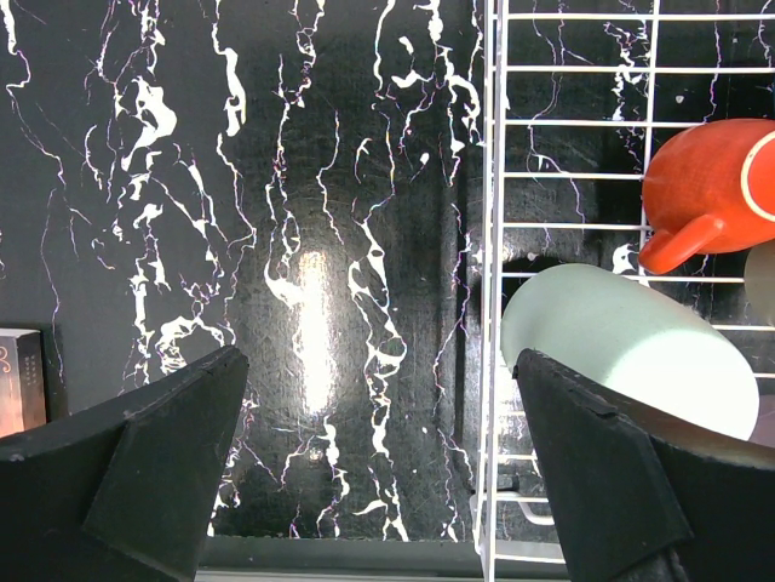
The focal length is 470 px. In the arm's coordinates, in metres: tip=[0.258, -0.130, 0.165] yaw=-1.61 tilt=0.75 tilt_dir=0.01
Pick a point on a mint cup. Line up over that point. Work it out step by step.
Mint cup: at (618, 346)
Going straight down, the gripper lands at: (397, 297)
Gap right in the image ≈ 0.077 m
Gap up in the image ≈ 0.003 m
Image right, in the arm's axes = (cos(yaw), sin(yaw)) = (cos(-1.61), sin(-1.61)) = (-0.039, -0.999)
Image up, in the arm's axes = (-sin(yaw), cos(yaw)) = (0.999, -0.039)
Move = gap right × image right + gap up × image up = 0.077 × (-0.039, -0.999) + 0.003 × (0.999, -0.039) = (0.000, -0.077) m
Goal = tip + move = (0.258, -0.130) + (0.000, -0.077) = (0.258, -0.207) m
Distance to move = √(0.000² + (-0.077)²) = 0.077 m
Lined up before moving (within 0.02 m)? 0.077 ≥ 0.02, so no
